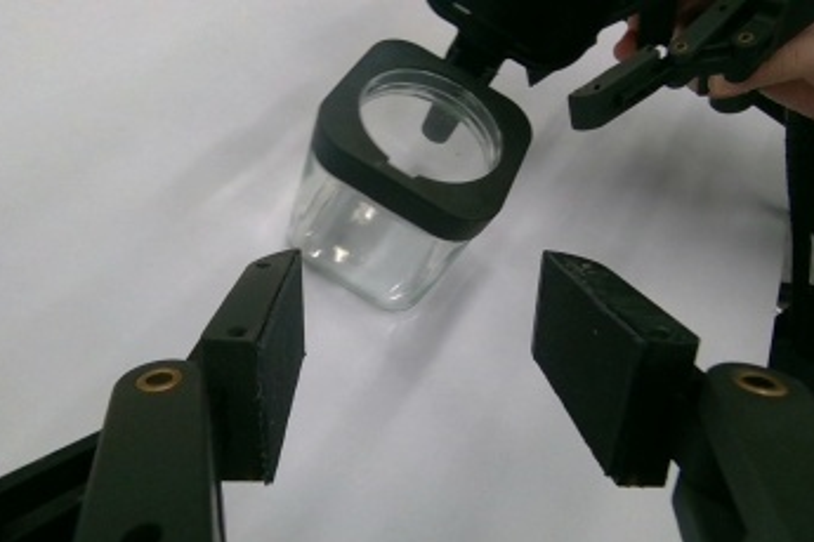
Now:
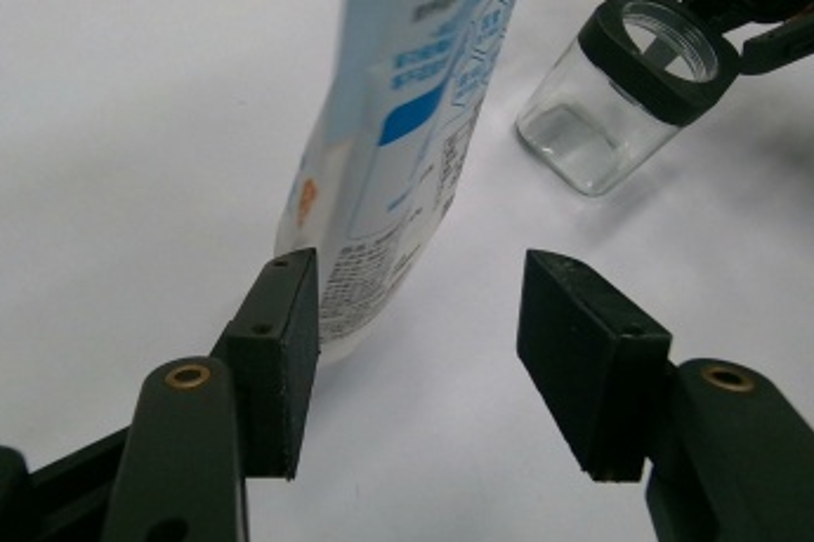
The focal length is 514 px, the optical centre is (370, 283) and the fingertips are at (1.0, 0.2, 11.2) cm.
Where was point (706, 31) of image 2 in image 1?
[481, 92]
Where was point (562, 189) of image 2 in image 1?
[363, 310]
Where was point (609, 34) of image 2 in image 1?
[341, 144]
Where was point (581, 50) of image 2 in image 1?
[320, 162]
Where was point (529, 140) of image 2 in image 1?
[310, 255]
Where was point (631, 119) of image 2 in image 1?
[410, 233]
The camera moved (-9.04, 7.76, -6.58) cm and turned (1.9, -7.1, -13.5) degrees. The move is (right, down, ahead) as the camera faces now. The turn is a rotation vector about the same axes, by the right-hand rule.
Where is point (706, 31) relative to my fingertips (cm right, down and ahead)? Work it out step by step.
Match in image 1: (481, 92)
Lens distortion: small
Corrected for the turn = (481, 92) rotated by (-1.9, 7.1, 13.5) degrees = (589, 143)
Parallax in x = 589 − 706 = -117 px
Pixels from centre = 589 − 370 = 219 px
Depth = (focal length × move right − pixels from centre × move ahead) / parallax = (514 × (-9.04) − 219 × (-6.58)) / (-117) = (-4646.56 − (-1441.02)) / (-117) = -3205.54 / (-117) = 27.4 cm
Right of the camera ≈ 18.1 cm
Down from the camera ≈ -13.6 cm
Offset = (right, down, depth) − fingertips = (18.1, -13.6, 27.4) − (1.0, 0.2, 11.2) = (17.1, -13.8, 16.2) cm
Between the fingers? no
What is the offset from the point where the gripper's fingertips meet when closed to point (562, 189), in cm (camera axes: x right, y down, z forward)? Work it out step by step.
Match in image 1: (363, 310)
Lens distortion: small
Corrected for the turn = (363, 310) rotated by (-1.9, 7.1, 13.5) degrees = (418, 332)
Parallax in x = 418 − 562 = -144 px
Pixels from centre = 418 − 370 = 48 px
Depth = (focal length × move right − pixels from centre × move ahead) / parallax = (514 × (-9.04) − 48 × (-6.58)) / (-144) = (-4646.56 − (-315.84)) / (-144) = -4330.72 / (-144) = 30.1 cm
Right of the camera = (x − centre x) × depth / focal length = (562 − 370) × 30.1 / 514 = 11.2 cm
Down from the camera = (y − centre y) × depth / focal length = (189 − 283) × 30.1 / 514 = -5.5 cm
Offset = (right, down, depth) − fingertips = (11.2, -5.5, 30.1) − (1.0, 0.2, 11.2) = (10.2, -5.7, 18.9) cm
Between the fingers? no
